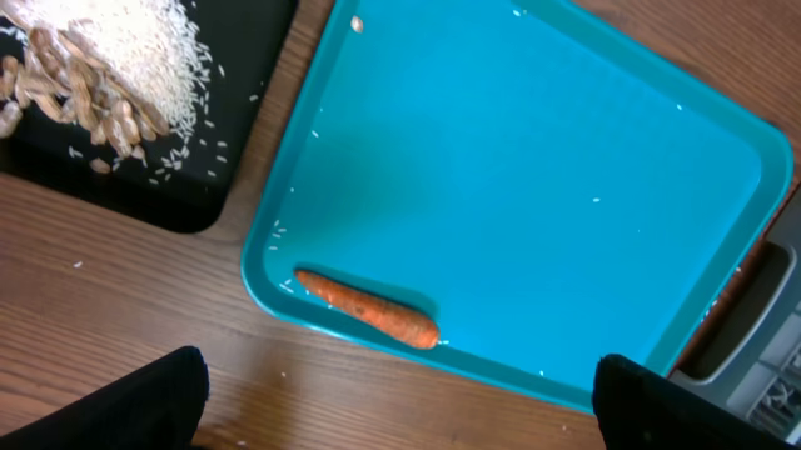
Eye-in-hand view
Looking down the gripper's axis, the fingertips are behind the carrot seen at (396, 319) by 7.4 in.
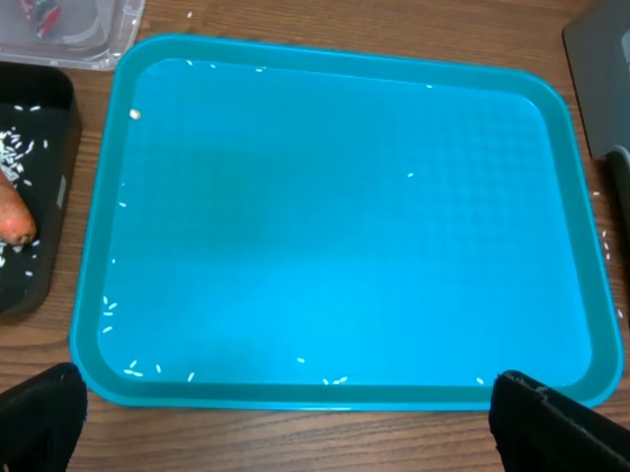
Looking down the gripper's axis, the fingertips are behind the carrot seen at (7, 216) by 7.8 in.
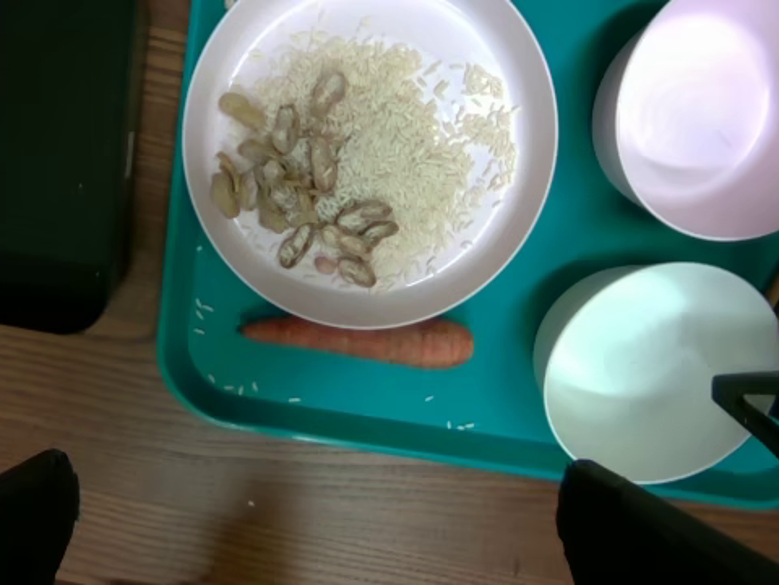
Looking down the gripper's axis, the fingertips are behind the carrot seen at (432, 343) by 6.8 in.
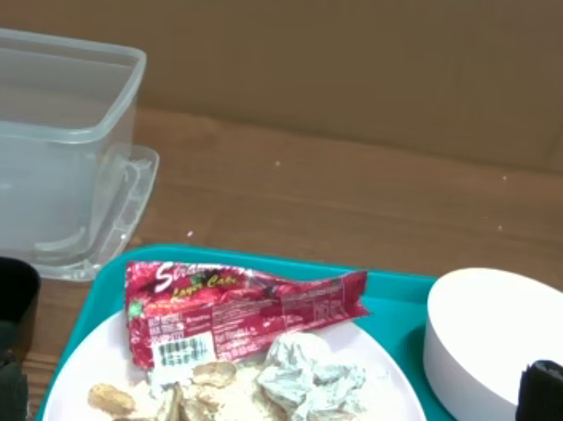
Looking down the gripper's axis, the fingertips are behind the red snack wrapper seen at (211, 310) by 6.2 in.
